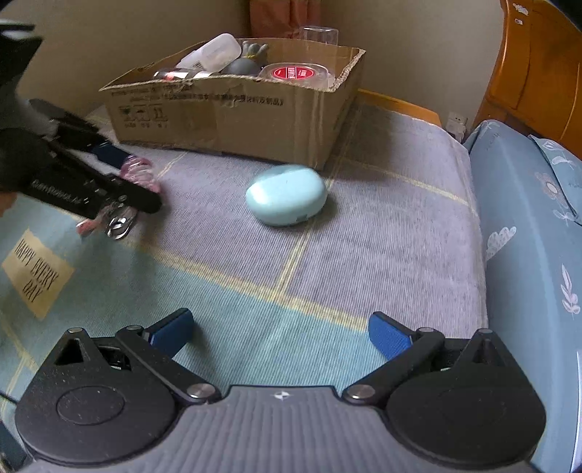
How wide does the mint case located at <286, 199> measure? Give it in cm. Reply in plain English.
Something like 5.9 cm.
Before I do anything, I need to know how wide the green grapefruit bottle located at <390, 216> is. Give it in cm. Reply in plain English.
I can't see the green grapefruit bottle here.
